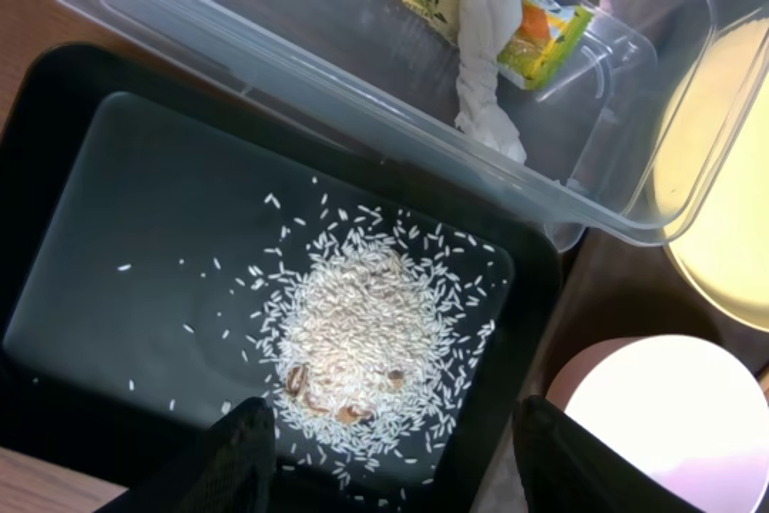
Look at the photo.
Q1. remaining end effector advance to the yellow plate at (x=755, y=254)? Reply in plain English.
A1. Around 18.6 cm forward.

Q2. Which side of the fingers is the yellow plate on, and how far over? Reply in plain English.
A2. Close to 22.7 cm to the right.

